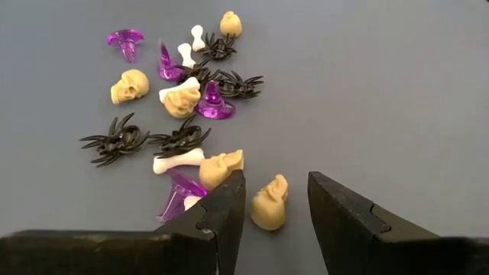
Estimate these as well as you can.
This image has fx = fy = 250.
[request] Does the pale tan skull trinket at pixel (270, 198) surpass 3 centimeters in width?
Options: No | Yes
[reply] No
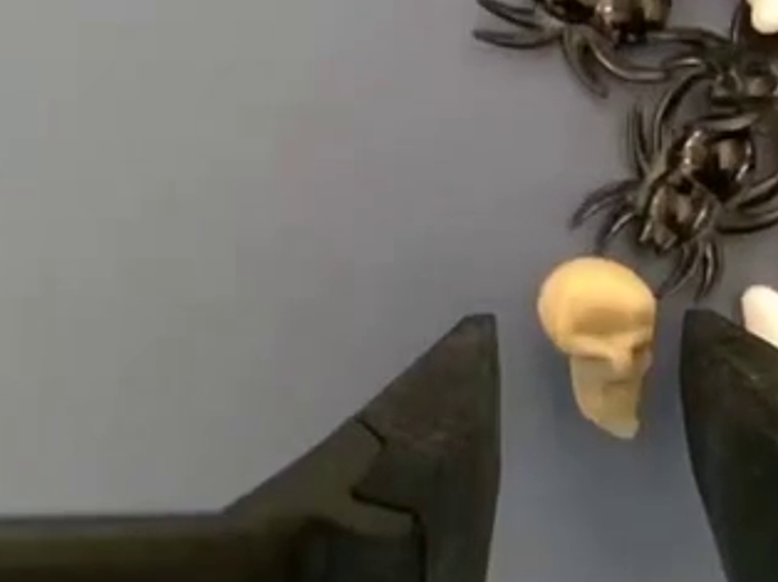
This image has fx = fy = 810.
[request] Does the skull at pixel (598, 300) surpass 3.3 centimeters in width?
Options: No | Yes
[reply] No
